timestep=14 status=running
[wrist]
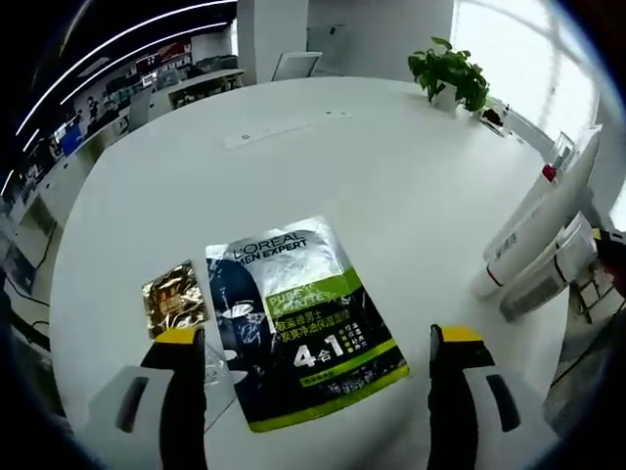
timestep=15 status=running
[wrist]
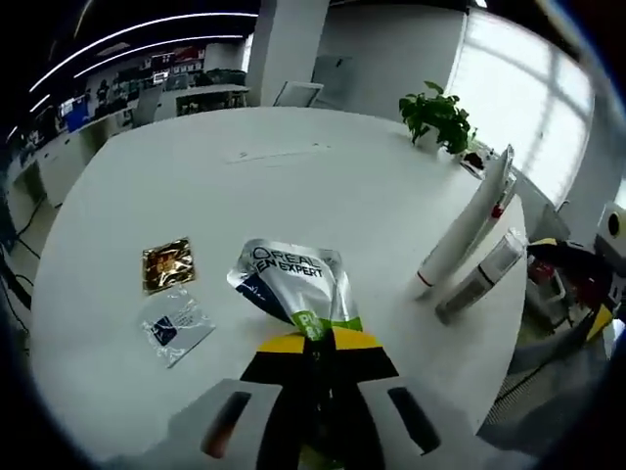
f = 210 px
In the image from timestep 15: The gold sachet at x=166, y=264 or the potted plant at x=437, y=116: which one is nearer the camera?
The gold sachet.
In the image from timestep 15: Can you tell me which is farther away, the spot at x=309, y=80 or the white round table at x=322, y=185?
The spot at x=309, y=80.
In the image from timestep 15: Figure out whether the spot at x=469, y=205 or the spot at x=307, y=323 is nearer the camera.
The spot at x=307, y=323.
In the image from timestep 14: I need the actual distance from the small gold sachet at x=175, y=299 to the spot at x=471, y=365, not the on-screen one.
~21 centimeters.
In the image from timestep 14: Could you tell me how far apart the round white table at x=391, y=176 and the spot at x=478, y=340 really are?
~23 centimeters.
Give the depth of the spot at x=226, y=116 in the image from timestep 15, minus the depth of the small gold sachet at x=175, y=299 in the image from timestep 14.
52 centimeters.
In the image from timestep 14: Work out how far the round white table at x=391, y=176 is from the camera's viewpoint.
~26 centimeters.
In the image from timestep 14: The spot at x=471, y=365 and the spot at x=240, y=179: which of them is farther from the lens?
The spot at x=240, y=179.
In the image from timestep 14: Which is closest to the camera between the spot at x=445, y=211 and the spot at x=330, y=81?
The spot at x=445, y=211.
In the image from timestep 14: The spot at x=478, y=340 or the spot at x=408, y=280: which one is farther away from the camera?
The spot at x=408, y=280.
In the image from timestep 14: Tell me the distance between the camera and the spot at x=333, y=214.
~21 centimeters.
